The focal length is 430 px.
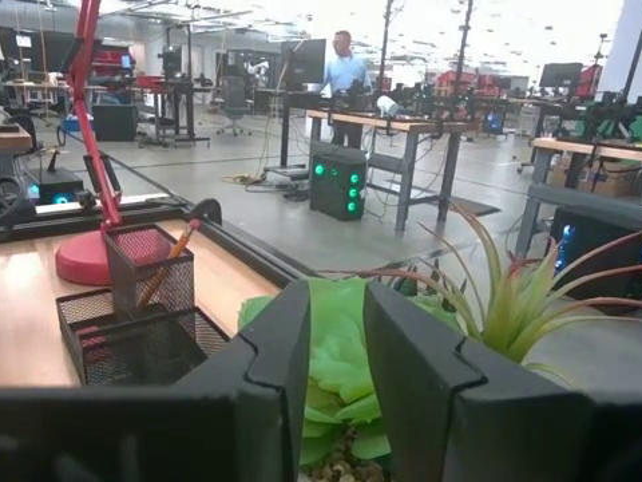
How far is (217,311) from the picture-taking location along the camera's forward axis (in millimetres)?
500

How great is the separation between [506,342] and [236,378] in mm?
158

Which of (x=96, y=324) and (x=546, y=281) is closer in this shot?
(x=546, y=281)

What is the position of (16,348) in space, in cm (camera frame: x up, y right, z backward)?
(-10.3, -29.0, -39.3)

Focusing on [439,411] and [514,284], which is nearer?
[439,411]

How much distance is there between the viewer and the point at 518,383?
0.062 metres

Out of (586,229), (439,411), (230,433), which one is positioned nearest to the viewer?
(230,433)

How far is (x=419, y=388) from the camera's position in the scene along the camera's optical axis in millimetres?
73

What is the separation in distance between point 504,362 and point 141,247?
0.438m

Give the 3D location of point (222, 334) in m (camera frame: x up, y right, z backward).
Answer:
(-0.085, -0.090, -0.390)

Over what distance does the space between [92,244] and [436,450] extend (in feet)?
1.998

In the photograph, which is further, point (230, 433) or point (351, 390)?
point (351, 390)

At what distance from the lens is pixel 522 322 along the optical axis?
18.9 cm

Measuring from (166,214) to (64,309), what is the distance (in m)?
0.372

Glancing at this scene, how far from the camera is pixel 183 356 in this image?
39.2cm

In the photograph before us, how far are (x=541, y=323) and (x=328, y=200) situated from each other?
344.1 centimetres

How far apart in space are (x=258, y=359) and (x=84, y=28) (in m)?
0.546

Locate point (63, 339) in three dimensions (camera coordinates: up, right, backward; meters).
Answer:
(-0.098, -0.257, -0.415)

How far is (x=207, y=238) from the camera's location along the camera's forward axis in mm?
730

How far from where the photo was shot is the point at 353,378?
15.6 centimetres

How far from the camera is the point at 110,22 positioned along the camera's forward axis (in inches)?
166.53

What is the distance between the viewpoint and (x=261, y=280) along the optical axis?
0.593 m

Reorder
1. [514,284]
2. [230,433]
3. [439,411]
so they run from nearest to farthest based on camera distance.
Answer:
1. [230,433]
2. [439,411]
3. [514,284]
